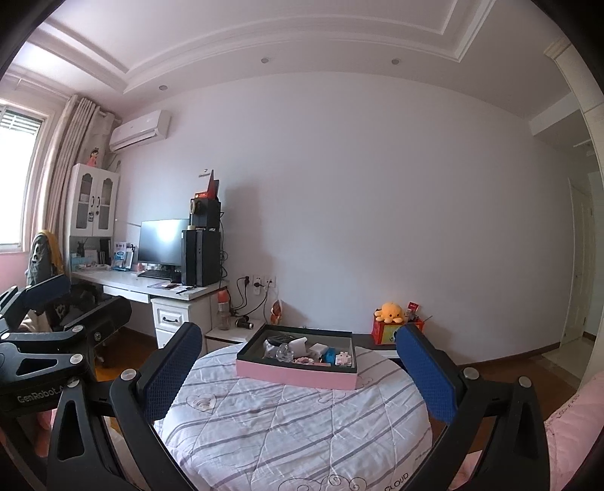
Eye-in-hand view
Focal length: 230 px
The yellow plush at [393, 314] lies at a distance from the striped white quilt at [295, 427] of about one hundred nineteen centimetres.
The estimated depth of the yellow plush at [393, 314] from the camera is one hundred thirty-five centimetres.
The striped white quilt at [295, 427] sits thirty-three centimetres from the camera.
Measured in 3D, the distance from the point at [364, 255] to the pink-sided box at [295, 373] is one hundred twenty-two centimetres.
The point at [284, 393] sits forty-three centimetres from the camera.
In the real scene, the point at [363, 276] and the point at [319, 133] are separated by one hundred eleven centimetres, point to point.
